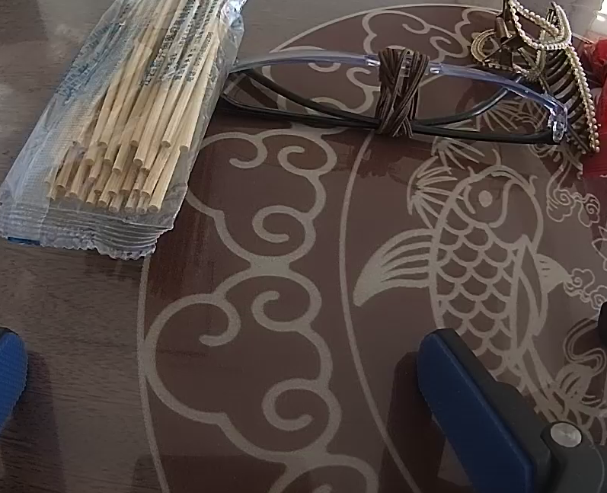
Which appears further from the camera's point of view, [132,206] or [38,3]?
[38,3]

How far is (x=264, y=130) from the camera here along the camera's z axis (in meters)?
0.159

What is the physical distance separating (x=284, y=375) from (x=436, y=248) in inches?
2.45

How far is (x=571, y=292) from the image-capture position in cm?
14.3

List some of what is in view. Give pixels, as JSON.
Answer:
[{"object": "brown hair tie", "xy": [397, 98]}]

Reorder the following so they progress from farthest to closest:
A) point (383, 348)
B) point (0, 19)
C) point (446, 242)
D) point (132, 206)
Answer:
point (0, 19) → point (446, 242) → point (383, 348) → point (132, 206)

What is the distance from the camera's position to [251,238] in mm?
137

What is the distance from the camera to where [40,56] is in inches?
6.58

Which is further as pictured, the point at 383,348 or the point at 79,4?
the point at 79,4

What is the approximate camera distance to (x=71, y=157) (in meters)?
0.111

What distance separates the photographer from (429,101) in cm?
18.0

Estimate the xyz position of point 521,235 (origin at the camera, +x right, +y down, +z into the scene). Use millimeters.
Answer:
(76, -2, 152)

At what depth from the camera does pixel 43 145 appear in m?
0.116

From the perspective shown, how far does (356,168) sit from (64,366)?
4.30 inches

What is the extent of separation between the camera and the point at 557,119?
155mm

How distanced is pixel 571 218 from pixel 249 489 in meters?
0.145

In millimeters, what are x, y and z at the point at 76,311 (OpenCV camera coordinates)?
(-61, 19, 117)

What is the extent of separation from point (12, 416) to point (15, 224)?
51 millimetres
